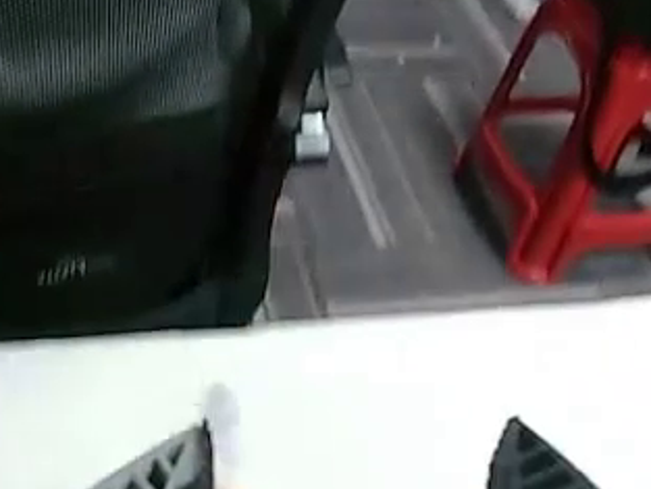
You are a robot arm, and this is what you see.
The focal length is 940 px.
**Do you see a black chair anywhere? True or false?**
True

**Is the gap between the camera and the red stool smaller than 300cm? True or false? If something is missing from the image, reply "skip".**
True

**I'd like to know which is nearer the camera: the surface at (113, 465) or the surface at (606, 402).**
In the depth comparison of the surface at (113, 465) and the surface at (606, 402), the closer one is the surface at (113, 465).

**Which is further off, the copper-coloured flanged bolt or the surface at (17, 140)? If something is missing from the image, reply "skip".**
skip

